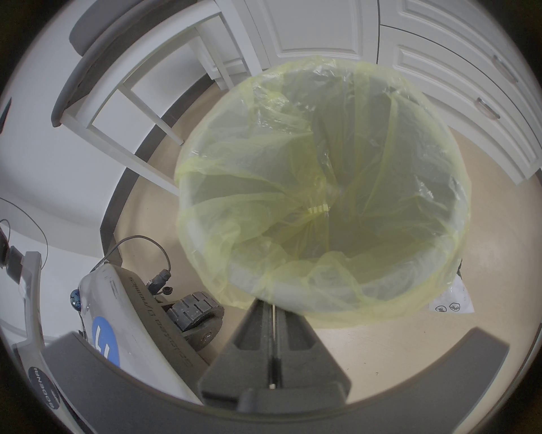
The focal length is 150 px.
Measured in 3D, the distance from the spot at (x=174, y=197) to the spot at (x=267, y=97) is 49.6 centimetres.
The estimated distance from the spot at (x=313, y=102) to the spot at (x=198, y=343) is 41.8 centimetres.
Of the spot at (x=198, y=343) and the spot at (x=313, y=102), the one with the larger depth is the spot at (x=198, y=343).
In camera coordinates, the spot at (x=259, y=102) has a depth of 12.8 centimetres.
The camera depth at the spot at (x=174, y=197) is 47.4 centimetres.
Along the camera's viewing axis, the spot at (x=231, y=117) is 12.5 centimetres out.
